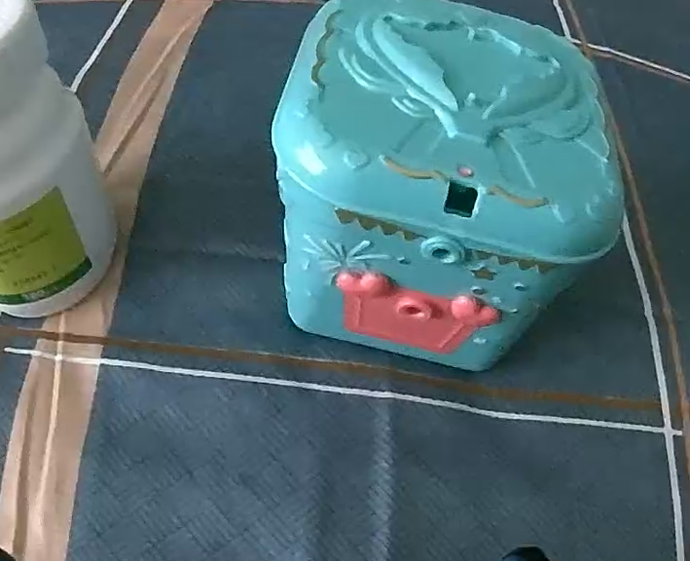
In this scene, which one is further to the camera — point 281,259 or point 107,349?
point 281,259

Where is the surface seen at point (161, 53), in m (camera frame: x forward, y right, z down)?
(0.258, -0.081, -0.110)

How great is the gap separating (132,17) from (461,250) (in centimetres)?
23.7

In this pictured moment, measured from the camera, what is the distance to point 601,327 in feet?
0.66

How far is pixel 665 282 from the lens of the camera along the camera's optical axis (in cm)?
21.5

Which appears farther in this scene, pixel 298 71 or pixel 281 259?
pixel 281 259

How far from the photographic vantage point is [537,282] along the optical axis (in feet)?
0.43

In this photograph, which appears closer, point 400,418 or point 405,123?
point 405,123

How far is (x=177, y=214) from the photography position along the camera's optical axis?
20.8 cm

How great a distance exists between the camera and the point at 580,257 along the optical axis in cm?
12.2

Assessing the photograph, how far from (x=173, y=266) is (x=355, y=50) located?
10.0 cm

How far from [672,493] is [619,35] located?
26.8 centimetres

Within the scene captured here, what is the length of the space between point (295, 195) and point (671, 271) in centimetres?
16.9

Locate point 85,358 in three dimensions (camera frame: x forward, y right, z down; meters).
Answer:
(0.175, -0.082, 0.023)

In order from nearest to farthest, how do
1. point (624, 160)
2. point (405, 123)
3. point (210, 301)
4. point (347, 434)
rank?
point (405, 123) → point (347, 434) → point (210, 301) → point (624, 160)

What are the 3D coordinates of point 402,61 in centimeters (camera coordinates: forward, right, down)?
(13.1, 1.4, -5.0)

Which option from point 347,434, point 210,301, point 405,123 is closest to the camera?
point 405,123

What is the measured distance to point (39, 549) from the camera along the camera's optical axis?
0.14 m

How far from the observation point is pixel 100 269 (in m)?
0.19

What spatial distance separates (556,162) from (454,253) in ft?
0.10

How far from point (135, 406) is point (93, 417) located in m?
0.01

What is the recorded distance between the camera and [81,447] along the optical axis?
0.16 m

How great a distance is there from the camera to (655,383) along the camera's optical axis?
191 millimetres
